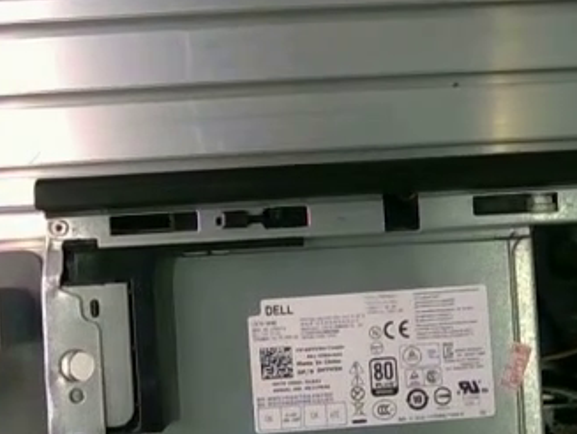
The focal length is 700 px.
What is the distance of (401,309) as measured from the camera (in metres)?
0.223

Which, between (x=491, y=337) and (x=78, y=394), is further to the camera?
(x=491, y=337)

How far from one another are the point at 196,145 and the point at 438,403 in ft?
0.698

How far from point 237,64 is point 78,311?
0.714ft

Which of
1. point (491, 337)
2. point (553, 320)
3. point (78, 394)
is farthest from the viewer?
point (553, 320)

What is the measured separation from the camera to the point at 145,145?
1.251ft

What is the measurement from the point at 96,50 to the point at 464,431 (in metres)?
0.279

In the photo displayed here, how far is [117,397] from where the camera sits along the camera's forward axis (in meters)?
0.205

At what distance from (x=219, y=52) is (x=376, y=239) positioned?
202 mm

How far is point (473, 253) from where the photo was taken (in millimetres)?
226

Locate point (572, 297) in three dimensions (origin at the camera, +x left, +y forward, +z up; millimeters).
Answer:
(-153, 379, -44)

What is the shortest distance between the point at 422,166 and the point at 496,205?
0.026 meters

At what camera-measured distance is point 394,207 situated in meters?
0.217

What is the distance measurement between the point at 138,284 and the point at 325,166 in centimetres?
6.7

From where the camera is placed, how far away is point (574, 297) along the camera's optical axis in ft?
1.242

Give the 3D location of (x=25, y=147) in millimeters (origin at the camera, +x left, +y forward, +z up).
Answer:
(143, 378, 38)

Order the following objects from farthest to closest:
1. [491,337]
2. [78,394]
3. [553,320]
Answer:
[553,320]
[491,337]
[78,394]

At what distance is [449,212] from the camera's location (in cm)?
21.8

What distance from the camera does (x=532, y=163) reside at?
0.720ft

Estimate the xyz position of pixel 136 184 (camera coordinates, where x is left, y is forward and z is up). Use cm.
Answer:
(4.6, 21.0, 1.0)

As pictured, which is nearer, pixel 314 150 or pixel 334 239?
pixel 334 239

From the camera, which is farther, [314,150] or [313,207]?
[314,150]

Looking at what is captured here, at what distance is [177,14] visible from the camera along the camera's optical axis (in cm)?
38.8
